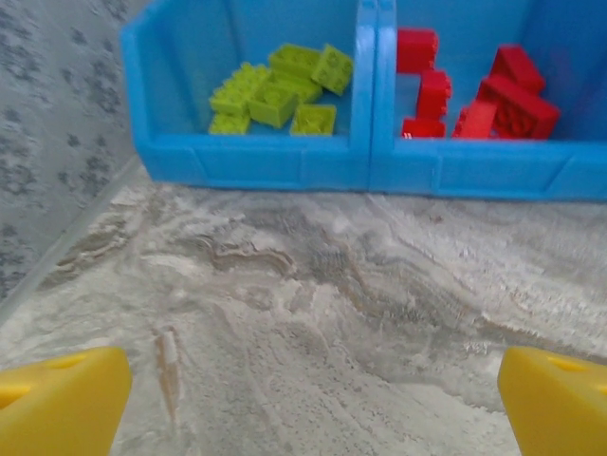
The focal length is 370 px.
Input: Please report the distance between the fingertips and the small lime brick at (224,123). In mm, please. Format: JSON
Output: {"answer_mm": 270}
Input: Please report the distance between the fingertips and the bin at (184,47). In mm, please. Format: JSON
Output: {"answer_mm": 267}
Input: Please report the distance between the fingertips and the lime green brick at (332,73). In mm, please. Format: JSON
Output: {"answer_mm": 300}
